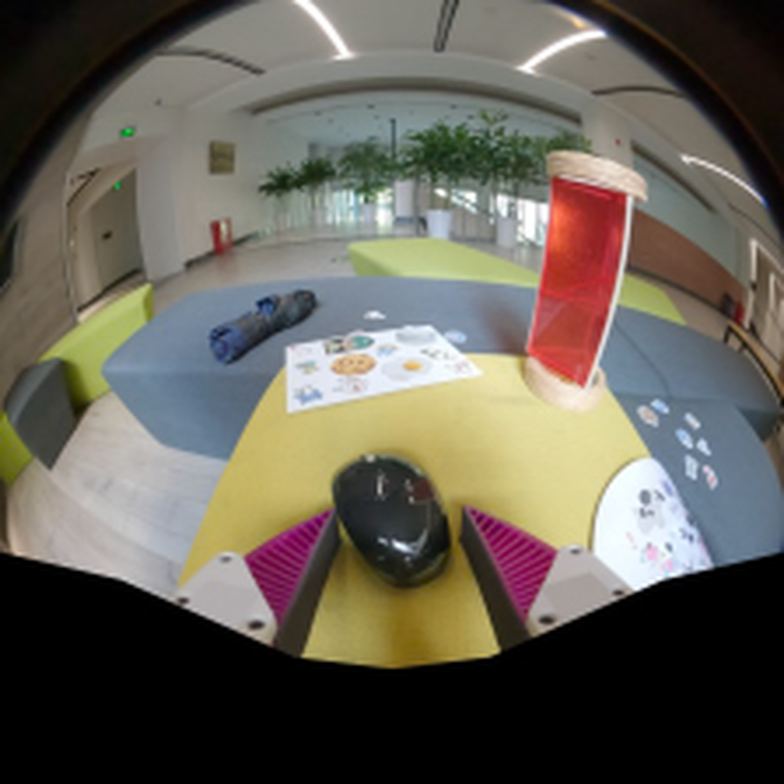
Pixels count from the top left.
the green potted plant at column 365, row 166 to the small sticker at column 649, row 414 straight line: 6198 millimetres
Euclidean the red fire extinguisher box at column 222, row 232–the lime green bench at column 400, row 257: 4699 millimetres
